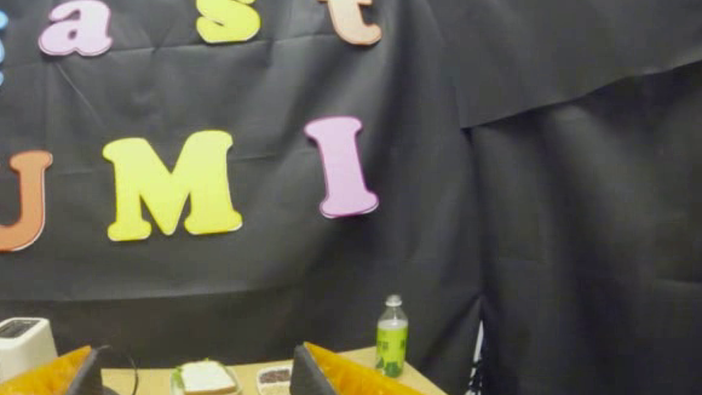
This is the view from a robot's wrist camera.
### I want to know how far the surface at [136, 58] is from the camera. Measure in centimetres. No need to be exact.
Its depth is about 95 cm.

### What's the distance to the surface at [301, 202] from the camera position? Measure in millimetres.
Roughly 1046 mm.

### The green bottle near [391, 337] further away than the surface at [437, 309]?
no

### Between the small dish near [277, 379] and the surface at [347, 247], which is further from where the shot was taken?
The surface at [347, 247] is farther.

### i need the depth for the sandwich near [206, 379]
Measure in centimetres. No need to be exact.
That's 67 cm.

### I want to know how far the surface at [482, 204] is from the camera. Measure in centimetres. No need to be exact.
117 cm, roughly.

